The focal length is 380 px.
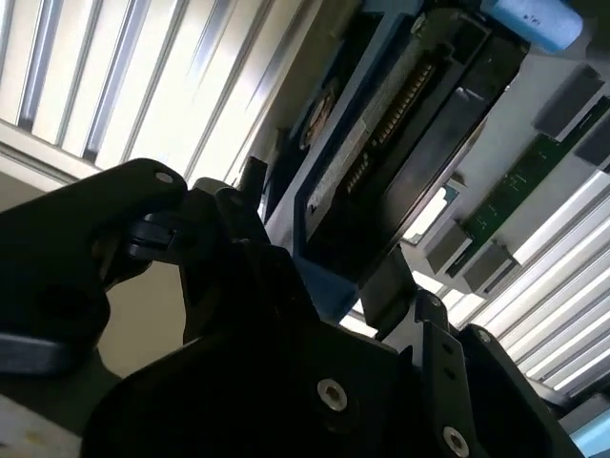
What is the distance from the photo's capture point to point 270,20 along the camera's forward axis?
20.6 centimetres

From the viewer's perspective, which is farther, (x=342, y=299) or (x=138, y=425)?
(x=342, y=299)

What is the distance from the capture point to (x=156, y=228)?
9.2cm

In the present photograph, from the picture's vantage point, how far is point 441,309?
120 mm

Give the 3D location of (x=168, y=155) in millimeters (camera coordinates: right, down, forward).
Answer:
(-89, -47, 247)

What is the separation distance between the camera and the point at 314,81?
21.6 cm

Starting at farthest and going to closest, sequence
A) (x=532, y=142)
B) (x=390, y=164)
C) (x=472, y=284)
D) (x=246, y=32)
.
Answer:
(x=472, y=284), (x=532, y=142), (x=246, y=32), (x=390, y=164)

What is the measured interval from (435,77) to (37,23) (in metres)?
0.234

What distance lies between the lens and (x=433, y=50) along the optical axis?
0.250 ft

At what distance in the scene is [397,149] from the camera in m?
0.085

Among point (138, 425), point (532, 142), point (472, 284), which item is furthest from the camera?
point (472, 284)

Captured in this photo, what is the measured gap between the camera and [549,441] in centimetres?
8.1

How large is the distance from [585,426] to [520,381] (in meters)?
0.345

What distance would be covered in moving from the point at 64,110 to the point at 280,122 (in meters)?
0.136

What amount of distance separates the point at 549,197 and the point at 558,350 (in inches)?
6.82

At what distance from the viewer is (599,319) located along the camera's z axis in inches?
12.68

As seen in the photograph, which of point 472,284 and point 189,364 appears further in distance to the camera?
point 472,284

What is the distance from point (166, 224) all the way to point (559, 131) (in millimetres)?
217

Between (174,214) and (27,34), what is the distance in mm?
200

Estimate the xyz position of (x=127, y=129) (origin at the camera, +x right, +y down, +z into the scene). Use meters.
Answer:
(-0.112, -0.062, 0.239)

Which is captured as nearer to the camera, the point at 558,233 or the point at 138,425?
the point at 138,425

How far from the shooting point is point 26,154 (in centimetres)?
25.0

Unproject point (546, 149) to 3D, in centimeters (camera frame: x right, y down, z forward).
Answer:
(14.3, -4.6, 22.0)
